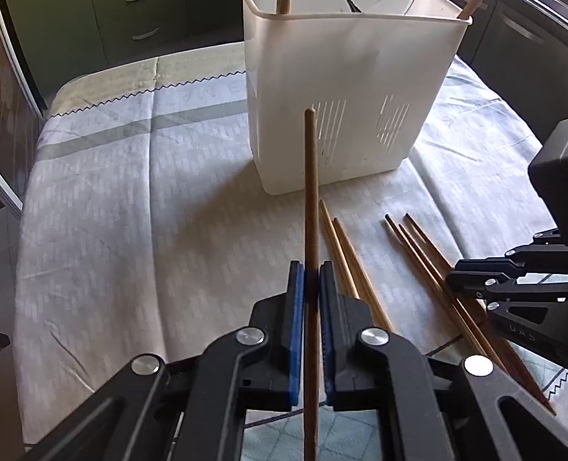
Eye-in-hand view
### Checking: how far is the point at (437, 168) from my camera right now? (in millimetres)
295 millimetres

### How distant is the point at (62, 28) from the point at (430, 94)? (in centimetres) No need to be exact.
164 centimetres

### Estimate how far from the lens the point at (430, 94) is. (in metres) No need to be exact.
0.21 metres

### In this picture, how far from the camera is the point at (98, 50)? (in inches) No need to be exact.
51 inches

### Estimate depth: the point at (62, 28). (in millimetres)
1066 millimetres

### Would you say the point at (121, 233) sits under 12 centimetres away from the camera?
Nope

